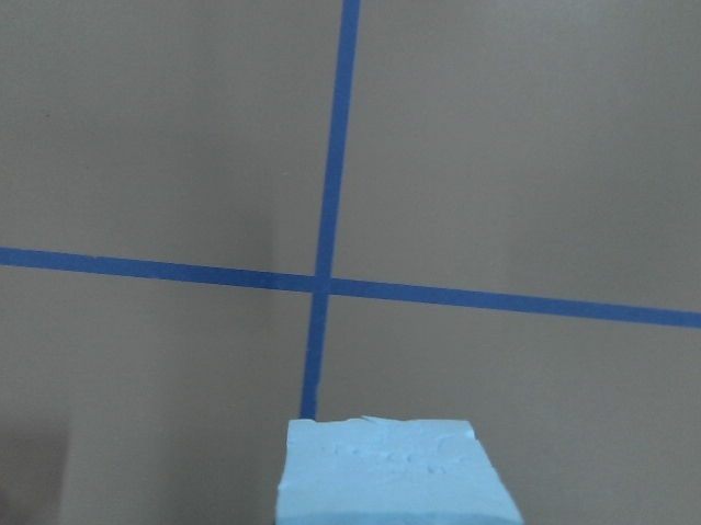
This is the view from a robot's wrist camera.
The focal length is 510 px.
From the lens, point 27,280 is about 29.4 centimeters away.
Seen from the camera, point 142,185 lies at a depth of 29.6 centimeters.
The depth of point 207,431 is 30.6 centimeters.
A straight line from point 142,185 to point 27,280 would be 8.6 centimeters long.
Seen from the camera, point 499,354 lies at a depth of 31.7 centimeters.
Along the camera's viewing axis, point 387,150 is 30.5 centimeters out.
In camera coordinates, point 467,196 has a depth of 31.0 centimeters.
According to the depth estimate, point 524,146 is 31.0 centimeters from the camera.
